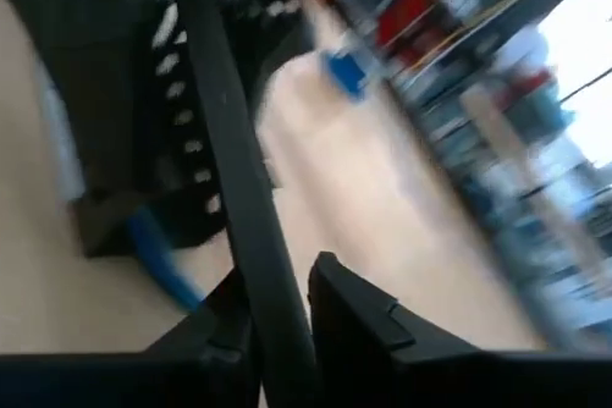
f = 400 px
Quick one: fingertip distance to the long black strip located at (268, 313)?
About 1 inch.
